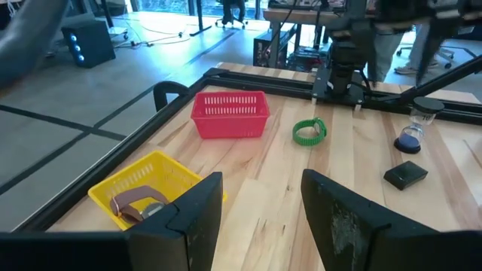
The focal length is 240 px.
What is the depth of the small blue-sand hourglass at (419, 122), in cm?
43.5
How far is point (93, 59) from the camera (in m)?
3.223
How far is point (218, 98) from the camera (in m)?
0.564
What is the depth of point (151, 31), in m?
4.579
